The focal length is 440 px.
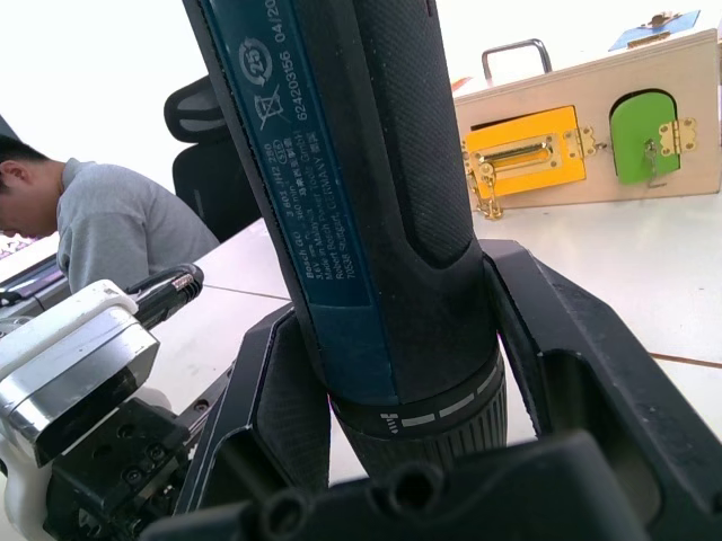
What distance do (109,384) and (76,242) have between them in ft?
2.88

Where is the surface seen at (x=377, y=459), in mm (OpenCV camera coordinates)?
(3, 37, 85)

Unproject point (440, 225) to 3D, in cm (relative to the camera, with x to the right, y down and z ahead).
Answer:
(1.2, -0.6, 6.8)

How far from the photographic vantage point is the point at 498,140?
1.306 feet

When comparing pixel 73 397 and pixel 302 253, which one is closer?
pixel 302 253

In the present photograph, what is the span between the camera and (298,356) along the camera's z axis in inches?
3.18

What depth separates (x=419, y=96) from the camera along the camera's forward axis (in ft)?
0.20

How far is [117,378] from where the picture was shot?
0.407ft

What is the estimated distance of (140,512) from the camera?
0.418 feet

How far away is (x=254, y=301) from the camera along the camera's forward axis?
1.324ft

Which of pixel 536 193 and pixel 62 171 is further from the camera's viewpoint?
pixel 62 171

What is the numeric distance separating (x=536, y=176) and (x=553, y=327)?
375mm

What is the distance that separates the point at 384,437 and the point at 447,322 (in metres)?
0.03

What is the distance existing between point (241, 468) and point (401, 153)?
49 mm

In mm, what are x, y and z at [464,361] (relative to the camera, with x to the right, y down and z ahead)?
(18, 16, 76)

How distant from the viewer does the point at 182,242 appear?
91.7cm

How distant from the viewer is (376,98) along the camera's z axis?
0.06 metres

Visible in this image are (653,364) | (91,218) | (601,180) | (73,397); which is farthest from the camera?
(91,218)

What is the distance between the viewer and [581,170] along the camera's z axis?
0.38 m

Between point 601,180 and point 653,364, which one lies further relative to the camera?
point 601,180

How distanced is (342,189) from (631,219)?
371 millimetres

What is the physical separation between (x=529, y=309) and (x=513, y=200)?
1.286ft

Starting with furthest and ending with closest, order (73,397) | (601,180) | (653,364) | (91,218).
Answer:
(91,218), (601,180), (73,397), (653,364)
